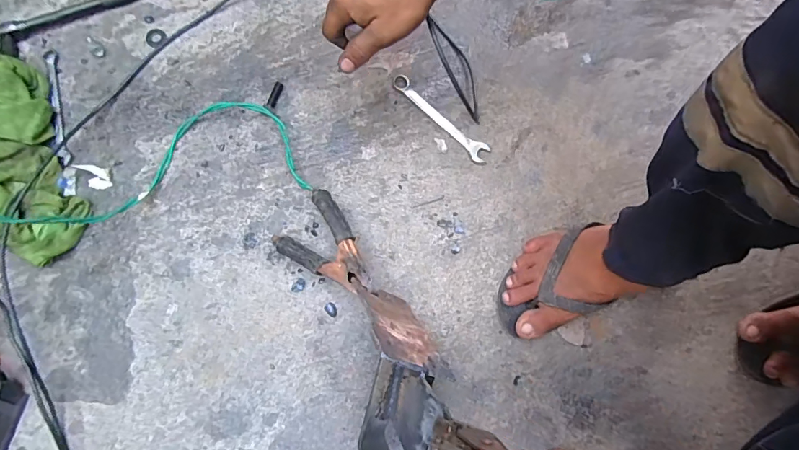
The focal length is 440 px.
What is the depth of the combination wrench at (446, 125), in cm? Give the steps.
Edge pixels: (393, 78), (485, 162)
True span parallel to the image plane ~ 16.5 cm
Apparent span = sqrt((485 - 393)**2 + (162 - 78)**2) = 125 px
Depth = focal length * true span / apparent span = 440 * 16.5 / 125 = 58.1 cm
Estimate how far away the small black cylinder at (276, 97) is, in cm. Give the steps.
Edge pixels: (280, 82), (269, 108)
True span parallel to the image plane ~ 3.8 cm
Apparent span = sqrt((280 - 269)**2 + (108 - 82)**2) = 28 px
Depth = focal length * true span / apparent span = 440 * 3.8 / 28 = 59.7 cm
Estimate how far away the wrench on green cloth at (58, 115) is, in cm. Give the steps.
Edge pixels: (48, 50), (64, 168)
True span parallel to the image plane ~ 15.7 cm
Apparent span = sqrt((64 - 48)**2 + (168 - 50)**2) = 119 px
Depth = focal length * true span / apparent span = 440 * 15.7 / 119 = 58.1 cm
